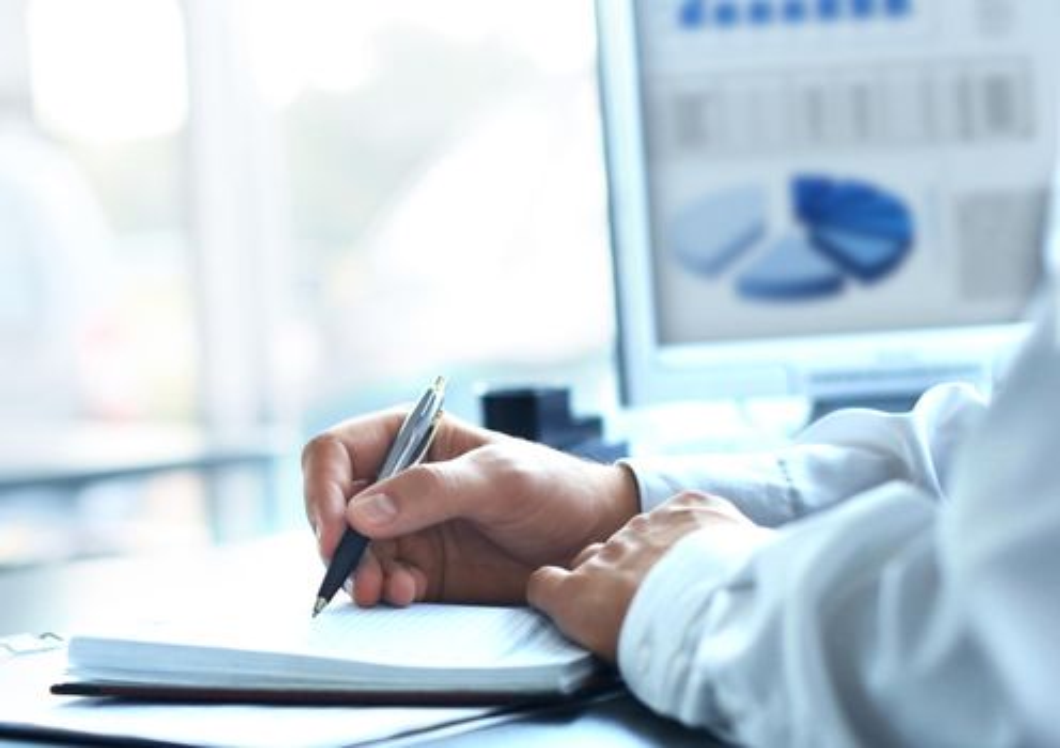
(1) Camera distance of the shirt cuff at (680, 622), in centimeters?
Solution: From the viewpoint of this photo, the shirt cuff at (680, 622) is 91.5 cm away.
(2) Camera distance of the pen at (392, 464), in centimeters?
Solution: From the viewpoint of this photo, the pen at (392, 464) is 113.5 cm away.
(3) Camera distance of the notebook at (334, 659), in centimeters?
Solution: From the viewpoint of this photo, the notebook at (334, 659) is 95.3 cm away.
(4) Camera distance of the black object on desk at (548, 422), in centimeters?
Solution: From the viewpoint of this photo, the black object on desk at (548, 422) is 151.9 cm away.
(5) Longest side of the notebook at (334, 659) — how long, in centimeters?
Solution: The estimated length of the notebook at (334, 659) is 20.2 cm.
